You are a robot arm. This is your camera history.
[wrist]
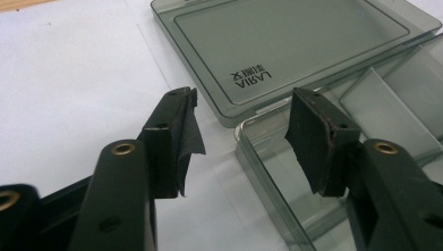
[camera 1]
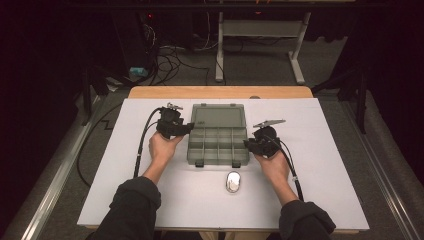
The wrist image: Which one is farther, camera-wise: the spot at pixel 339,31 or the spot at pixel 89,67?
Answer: the spot at pixel 339,31
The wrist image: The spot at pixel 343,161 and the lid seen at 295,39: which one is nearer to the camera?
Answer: the spot at pixel 343,161
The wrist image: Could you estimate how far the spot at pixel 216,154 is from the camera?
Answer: 6.5 inches
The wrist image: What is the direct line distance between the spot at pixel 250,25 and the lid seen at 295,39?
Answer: 1.6 inches
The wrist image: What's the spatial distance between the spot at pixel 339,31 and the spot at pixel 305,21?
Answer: 1.3 inches
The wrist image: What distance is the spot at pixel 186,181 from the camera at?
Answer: 6.1 inches
